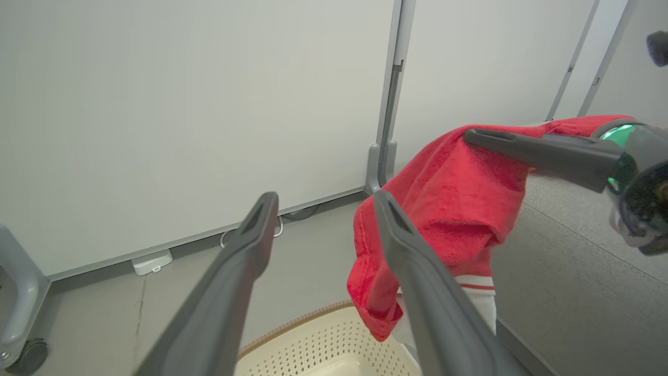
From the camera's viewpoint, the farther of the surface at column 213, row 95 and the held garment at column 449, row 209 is the surface at column 213, row 95.
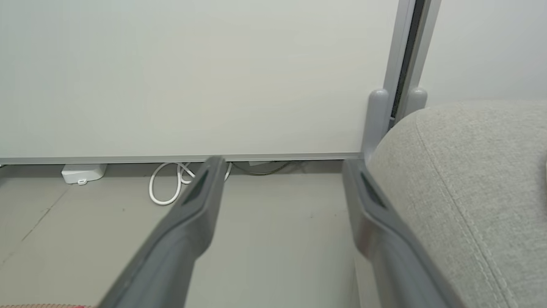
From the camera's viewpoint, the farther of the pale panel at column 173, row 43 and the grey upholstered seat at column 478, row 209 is the pale panel.
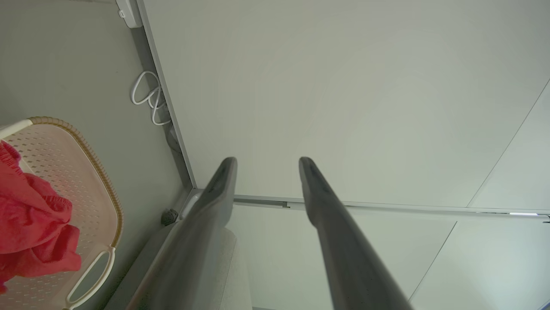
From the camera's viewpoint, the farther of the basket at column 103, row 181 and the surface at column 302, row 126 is the surface at column 302, row 126.
